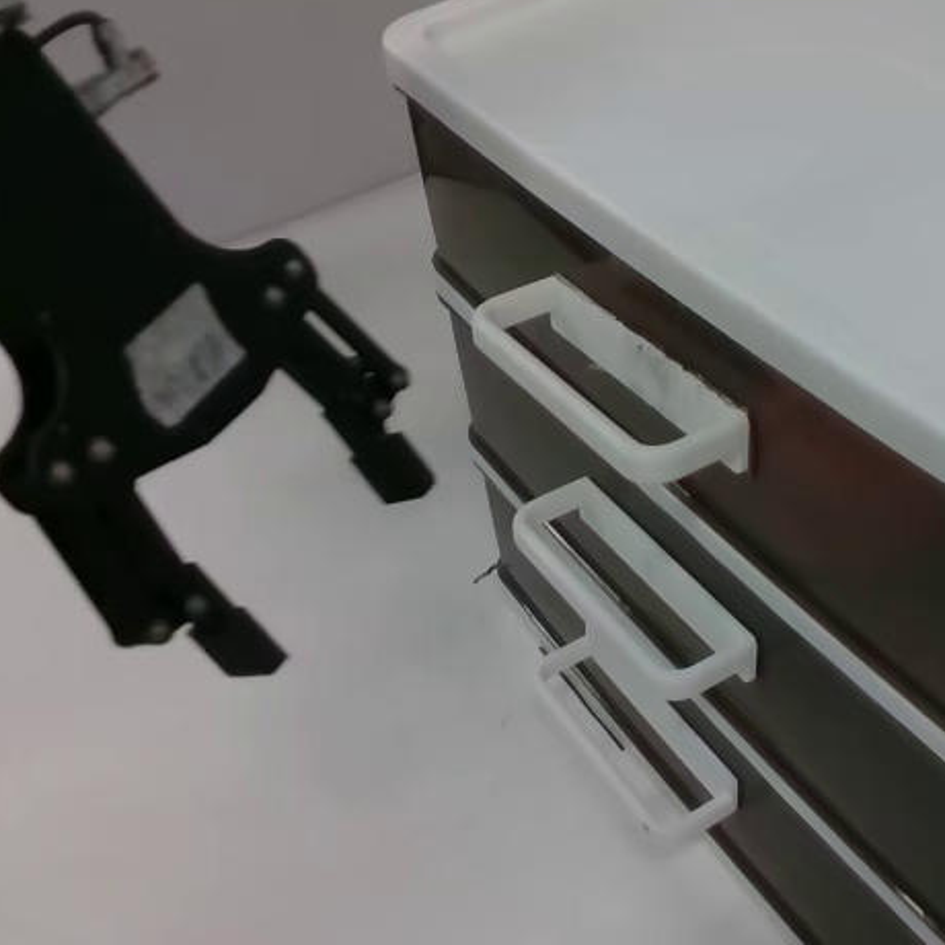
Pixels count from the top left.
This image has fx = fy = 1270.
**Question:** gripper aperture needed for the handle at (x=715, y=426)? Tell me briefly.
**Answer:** To fit around the handle at (x=715, y=426), the fingers should spread 1.4 inches.

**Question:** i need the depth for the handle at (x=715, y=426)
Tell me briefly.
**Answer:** In camera coordinates, the handle at (x=715, y=426) has a depth of 13.9 inches.

